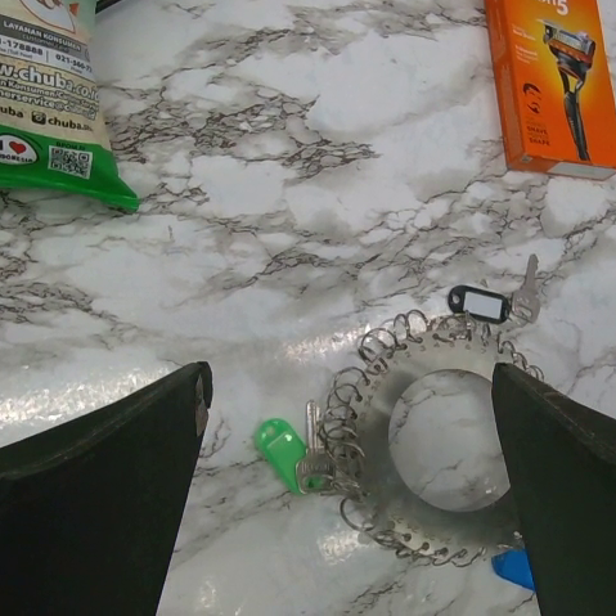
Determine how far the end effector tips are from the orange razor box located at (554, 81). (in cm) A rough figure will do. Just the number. 36
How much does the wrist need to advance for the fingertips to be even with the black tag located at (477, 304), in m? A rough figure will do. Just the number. 0.15
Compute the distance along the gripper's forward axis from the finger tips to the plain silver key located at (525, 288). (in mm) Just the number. 173
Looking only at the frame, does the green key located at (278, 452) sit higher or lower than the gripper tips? lower
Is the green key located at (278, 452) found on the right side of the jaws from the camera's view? no
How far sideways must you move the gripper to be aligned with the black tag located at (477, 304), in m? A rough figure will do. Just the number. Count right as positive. 0.08
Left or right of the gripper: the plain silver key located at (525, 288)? right
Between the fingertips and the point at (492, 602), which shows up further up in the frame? the fingertips
